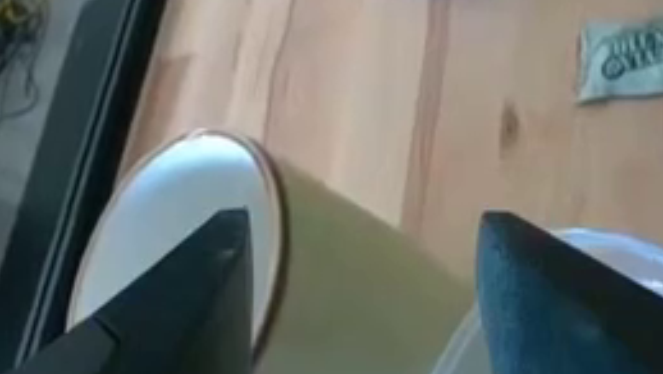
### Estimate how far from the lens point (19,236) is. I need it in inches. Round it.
Its depth is about 93 in.

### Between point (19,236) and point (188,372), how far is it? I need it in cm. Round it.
Roughly 246 cm.

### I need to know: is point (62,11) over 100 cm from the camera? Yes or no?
yes

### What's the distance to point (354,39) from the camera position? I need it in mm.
The depth is 404 mm.

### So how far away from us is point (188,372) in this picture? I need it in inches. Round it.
Close to 3 in.

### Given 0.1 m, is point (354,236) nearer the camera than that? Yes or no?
no

